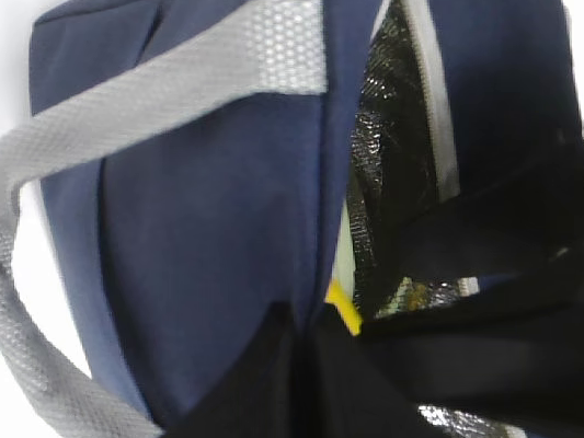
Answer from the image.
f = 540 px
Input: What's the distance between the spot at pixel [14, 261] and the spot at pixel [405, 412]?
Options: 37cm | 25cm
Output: 25cm
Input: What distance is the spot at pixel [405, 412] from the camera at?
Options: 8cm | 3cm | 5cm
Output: 8cm
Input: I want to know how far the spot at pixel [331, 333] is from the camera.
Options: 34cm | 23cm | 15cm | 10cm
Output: 10cm
